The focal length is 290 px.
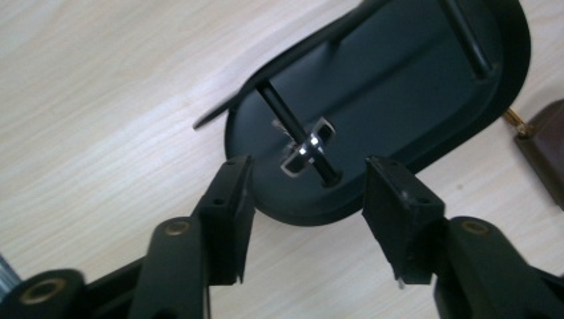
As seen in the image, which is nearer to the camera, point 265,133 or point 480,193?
point 265,133

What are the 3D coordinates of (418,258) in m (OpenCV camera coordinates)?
(0.035, 0.026, 0.074)

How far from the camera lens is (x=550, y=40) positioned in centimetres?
29.0

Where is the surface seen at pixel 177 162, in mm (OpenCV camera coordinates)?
(-97, 3, 268)

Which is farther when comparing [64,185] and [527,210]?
[527,210]

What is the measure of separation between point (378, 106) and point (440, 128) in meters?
0.07

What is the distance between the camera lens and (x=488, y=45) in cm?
28.1

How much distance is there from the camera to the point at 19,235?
10.30 inches

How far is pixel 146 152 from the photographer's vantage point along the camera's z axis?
0.867ft

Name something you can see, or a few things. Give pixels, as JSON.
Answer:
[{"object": "metal ring", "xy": [303, 148]}]

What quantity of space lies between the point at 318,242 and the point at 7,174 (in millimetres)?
291

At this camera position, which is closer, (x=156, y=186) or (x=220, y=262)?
(x=220, y=262)

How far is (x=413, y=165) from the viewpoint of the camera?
0.28 meters

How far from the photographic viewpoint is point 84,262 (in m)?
0.27

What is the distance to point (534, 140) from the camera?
0.898 ft

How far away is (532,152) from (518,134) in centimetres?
2.1

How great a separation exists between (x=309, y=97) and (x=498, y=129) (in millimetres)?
199

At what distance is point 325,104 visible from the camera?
273mm
